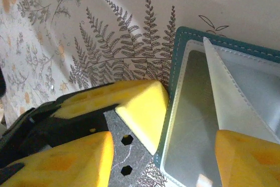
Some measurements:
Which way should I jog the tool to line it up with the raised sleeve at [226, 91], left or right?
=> right
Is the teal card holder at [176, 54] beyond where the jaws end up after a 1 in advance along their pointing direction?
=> Yep
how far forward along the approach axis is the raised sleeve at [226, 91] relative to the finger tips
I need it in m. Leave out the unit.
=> 0.013
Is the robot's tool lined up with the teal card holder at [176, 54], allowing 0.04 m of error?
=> Yep
